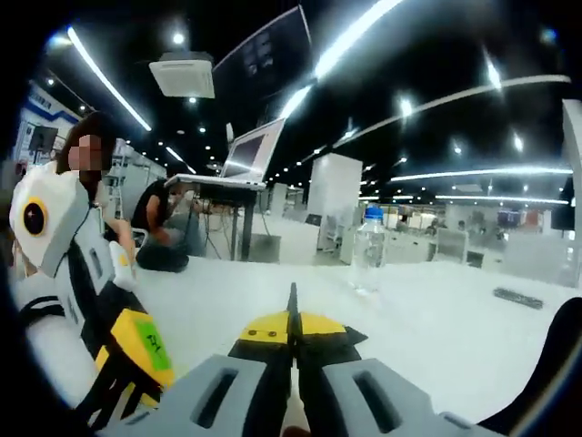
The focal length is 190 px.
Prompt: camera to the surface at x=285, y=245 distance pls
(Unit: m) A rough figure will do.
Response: Around 1.9 meters

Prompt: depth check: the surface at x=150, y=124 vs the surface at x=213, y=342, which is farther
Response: The surface at x=150, y=124

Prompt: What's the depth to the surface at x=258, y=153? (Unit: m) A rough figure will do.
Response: Around 0.6 meters

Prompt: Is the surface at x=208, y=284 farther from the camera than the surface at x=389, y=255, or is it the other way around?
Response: The surface at x=389, y=255

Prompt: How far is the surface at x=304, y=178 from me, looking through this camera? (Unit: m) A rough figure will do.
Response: Around 5.3 meters

